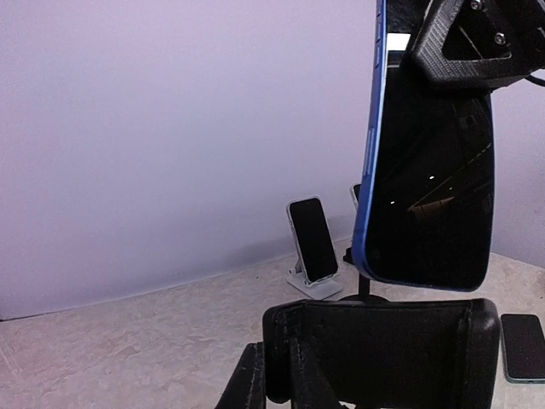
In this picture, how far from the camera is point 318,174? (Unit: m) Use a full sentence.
In camera coordinates, point 318,174 has a depth of 0.767 metres.
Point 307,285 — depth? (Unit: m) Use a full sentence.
From the lens, point 307,285 is about 0.529 metres away.
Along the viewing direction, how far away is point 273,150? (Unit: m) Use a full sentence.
Measured from the camera, point 273,150 is 0.701 metres away.
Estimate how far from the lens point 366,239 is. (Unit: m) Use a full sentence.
The camera's distance to point 366,239 comes out to 0.094 metres.
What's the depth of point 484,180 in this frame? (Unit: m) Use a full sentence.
Point 484,180 sits 0.108 metres from the camera.
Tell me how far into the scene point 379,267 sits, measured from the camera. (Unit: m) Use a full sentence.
Point 379,267 lies at roughly 0.095 metres from the camera.
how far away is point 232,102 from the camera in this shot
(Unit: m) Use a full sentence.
The distance from the camera to point 232,102 is 0.637 metres.
